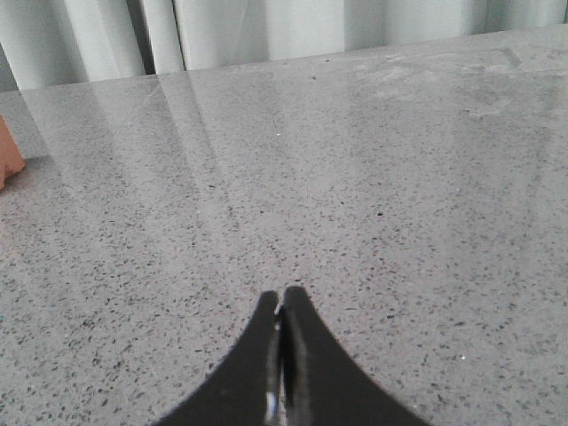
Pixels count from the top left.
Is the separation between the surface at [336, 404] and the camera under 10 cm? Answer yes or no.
yes
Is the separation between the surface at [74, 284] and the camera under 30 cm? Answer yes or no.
yes
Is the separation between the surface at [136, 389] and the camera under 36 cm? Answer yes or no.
yes
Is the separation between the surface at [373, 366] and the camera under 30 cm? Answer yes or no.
yes
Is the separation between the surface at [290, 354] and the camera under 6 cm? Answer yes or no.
no
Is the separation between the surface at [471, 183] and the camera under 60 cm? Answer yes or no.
yes
